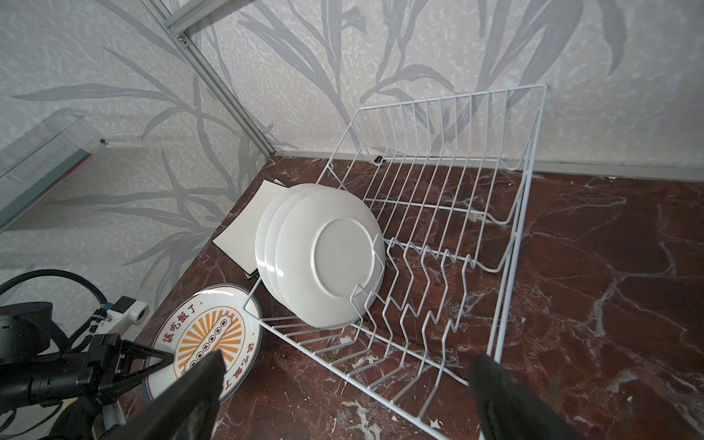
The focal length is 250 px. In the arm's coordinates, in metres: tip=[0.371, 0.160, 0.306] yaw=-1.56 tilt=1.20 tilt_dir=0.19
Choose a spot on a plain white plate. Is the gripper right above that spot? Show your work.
Plain white plate: pixel (326, 260)
Spot straight below the gripper: (442, 415)
Offset right in the image ≈ -0.100 m
Offset up in the image ≈ 0.163 m
Image right, in the arm's axes = (cos(yaw), sin(yaw)) = (cos(-1.56), sin(-1.56)) = (0.011, -1.000)
Image up, in the arm's axes = (-sin(yaw), cos(yaw)) = (1.000, 0.011)
Move = offset right * image right + offset up * image up = -0.100 * (0.011, -1.000) + 0.163 * (1.000, 0.011) = (0.162, 0.102) m
Goal = tip + move = (0.371, 0.160) + (0.162, 0.102) = (0.533, 0.262) m
Distance to move = sqrt(0.162^2 + 0.102^2) = 0.191 m
Lined up (within 0.02 m)? 0.191 >= 0.02, so no
